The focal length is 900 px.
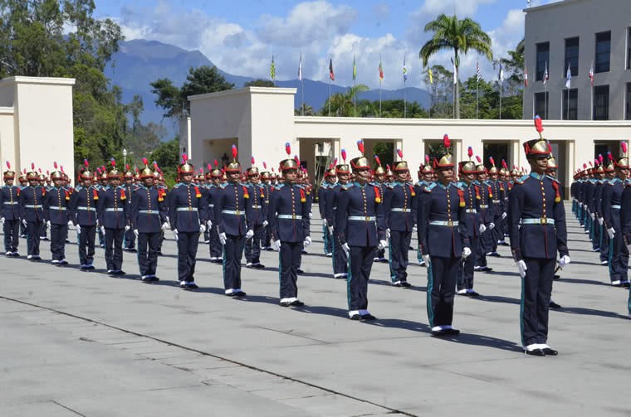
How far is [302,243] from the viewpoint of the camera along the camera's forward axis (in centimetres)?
1277

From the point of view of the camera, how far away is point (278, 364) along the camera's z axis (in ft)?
27.9

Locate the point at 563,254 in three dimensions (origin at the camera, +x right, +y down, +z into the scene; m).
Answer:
(2.63, 0.48, 9.52)

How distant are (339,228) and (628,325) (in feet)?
12.2

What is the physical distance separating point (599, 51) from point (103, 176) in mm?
38141

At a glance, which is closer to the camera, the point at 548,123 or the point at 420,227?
the point at 420,227

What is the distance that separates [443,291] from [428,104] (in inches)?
2773

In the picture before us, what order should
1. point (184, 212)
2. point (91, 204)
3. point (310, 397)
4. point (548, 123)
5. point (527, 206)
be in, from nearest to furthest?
point (310, 397) → point (527, 206) → point (184, 212) → point (91, 204) → point (548, 123)

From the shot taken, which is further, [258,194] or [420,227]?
[258,194]

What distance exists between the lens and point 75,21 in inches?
2494

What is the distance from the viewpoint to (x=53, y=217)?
19.3m

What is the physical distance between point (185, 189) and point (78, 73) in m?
48.2

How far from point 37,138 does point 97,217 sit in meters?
22.8

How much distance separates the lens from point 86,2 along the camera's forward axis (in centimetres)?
6391

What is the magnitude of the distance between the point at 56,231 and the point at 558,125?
30.2 meters

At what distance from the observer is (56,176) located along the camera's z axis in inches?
773

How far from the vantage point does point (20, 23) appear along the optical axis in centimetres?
5962

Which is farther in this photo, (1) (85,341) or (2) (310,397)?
(1) (85,341)

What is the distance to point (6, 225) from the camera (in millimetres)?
21672

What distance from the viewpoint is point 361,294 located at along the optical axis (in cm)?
1117

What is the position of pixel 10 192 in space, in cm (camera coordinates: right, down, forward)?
(-742, -38, 2181)

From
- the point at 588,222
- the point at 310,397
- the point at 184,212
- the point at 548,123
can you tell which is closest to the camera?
the point at 310,397

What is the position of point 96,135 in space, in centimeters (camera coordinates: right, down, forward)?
(-1407, -470, 5766)
